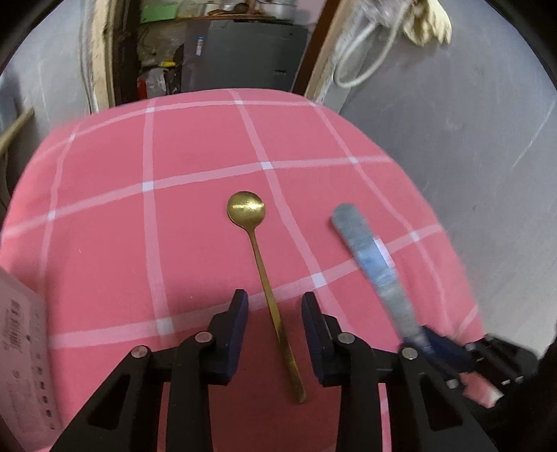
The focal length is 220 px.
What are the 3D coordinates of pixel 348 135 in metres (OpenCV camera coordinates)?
(0.091, -0.119, 0.251)

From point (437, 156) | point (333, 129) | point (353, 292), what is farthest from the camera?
point (437, 156)

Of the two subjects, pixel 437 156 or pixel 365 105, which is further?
pixel 365 105

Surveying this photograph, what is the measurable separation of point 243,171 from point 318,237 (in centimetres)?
8.2

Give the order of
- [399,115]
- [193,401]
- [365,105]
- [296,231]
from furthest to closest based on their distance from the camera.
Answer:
1. [365,105]
2. [399,115]
3. [296,231]
4. [193,401]

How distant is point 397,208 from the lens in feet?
0.634

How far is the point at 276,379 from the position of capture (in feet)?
0.320

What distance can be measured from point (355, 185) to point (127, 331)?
0.220 meters

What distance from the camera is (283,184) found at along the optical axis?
0.591 feet

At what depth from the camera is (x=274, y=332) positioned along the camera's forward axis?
0.114 metres

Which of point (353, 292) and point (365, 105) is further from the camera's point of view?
point (365, 105)

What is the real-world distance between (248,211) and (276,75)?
1.068 meters

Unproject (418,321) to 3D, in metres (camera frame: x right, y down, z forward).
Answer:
(0.109, 0.071, 0.128)

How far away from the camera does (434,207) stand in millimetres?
522

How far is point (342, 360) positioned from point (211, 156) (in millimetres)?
177

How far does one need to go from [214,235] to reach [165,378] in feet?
0.318

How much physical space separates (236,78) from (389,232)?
100.7cm

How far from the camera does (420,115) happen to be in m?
0.480

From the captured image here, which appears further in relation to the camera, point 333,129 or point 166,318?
point 333,129

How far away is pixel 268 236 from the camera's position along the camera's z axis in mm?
151

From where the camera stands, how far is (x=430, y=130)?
46.9 centimetres

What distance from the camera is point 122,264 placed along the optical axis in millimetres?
111

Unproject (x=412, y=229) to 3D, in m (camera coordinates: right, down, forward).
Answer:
(0.129, 0.001, 0.178)
